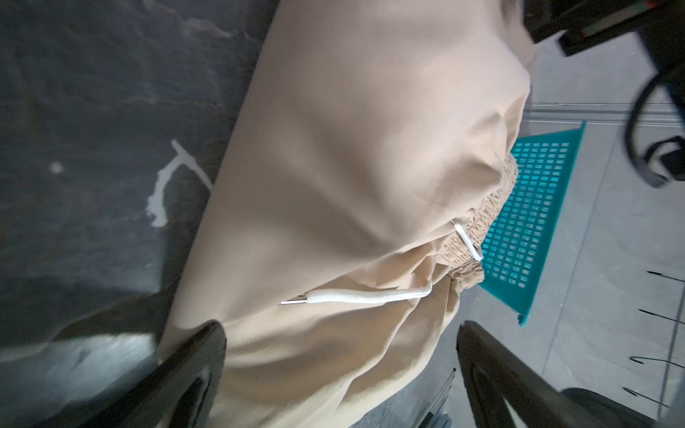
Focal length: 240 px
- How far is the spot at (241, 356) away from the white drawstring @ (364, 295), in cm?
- The distance is about 6.1 centimetres.
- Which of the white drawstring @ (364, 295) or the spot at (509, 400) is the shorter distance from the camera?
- The nearer one is the spot at (509, 400).
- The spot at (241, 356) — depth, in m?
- 0.101 metres from the camera.
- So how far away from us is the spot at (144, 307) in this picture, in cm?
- The camera is 7.7 centimetres from the spot at (144, 307).
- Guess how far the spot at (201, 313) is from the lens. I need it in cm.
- 8.3 centimetres from the camera.
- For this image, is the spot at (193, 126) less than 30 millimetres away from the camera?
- no
